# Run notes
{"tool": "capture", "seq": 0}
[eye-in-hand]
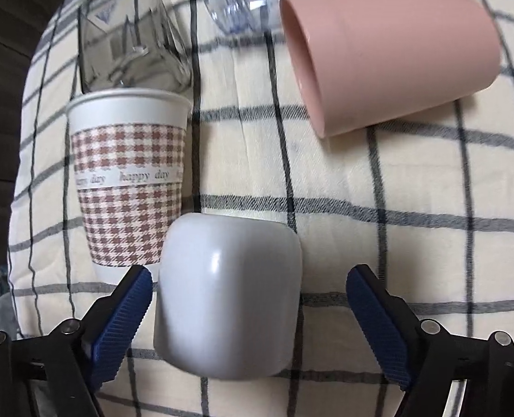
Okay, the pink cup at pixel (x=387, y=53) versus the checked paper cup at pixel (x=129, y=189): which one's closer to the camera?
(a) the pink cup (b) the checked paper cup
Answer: a
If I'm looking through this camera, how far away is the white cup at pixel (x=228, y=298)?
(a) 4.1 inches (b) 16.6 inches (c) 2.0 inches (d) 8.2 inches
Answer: a
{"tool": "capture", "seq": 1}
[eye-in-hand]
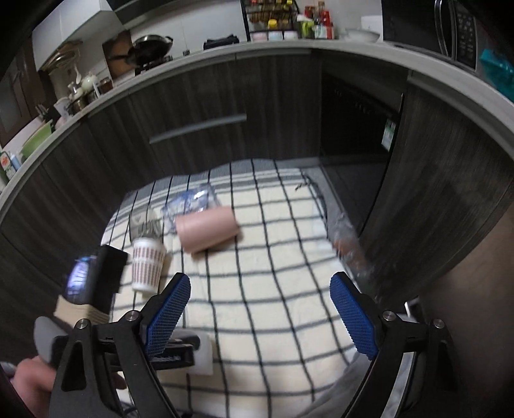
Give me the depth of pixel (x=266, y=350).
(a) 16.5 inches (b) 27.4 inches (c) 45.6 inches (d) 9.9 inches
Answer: d
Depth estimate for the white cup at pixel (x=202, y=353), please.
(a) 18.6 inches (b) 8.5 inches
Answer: b
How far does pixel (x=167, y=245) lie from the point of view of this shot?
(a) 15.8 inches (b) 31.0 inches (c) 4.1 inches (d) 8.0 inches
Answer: a
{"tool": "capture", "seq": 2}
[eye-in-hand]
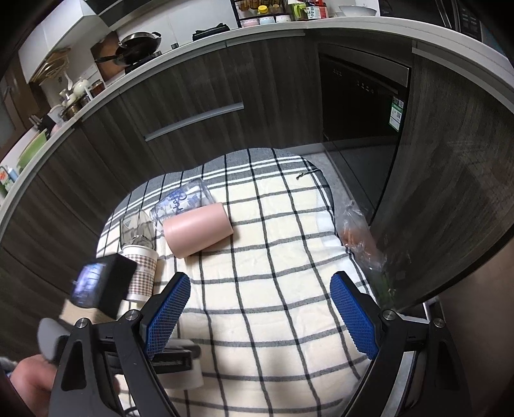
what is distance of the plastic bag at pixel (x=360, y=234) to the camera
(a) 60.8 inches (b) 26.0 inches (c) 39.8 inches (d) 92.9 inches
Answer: b
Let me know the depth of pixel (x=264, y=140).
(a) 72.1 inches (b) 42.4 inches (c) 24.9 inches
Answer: b
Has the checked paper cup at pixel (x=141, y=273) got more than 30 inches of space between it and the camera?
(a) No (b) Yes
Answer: a
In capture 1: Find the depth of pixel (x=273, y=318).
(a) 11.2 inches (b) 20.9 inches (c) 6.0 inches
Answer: a
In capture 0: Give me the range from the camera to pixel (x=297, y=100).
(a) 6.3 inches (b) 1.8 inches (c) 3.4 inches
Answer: a
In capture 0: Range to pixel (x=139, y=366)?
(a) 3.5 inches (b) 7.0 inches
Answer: b
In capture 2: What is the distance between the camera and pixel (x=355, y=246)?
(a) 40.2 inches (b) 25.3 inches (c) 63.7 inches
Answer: b
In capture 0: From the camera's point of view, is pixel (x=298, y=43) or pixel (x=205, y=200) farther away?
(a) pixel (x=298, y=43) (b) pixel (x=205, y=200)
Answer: b
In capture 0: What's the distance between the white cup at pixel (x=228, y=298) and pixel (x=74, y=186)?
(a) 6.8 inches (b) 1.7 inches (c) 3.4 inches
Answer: a
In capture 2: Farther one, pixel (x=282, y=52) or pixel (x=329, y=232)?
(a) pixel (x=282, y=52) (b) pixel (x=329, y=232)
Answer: a
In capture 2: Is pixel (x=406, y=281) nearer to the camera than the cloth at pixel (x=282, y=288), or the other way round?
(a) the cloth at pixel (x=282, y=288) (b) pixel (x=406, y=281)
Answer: a
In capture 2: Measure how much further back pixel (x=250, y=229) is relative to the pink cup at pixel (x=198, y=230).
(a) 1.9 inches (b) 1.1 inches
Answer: a
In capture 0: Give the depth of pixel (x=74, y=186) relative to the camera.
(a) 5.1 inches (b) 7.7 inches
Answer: b
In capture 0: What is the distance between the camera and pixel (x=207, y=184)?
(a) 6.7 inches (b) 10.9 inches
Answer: a
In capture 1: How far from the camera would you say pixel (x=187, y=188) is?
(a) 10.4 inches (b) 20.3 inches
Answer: b
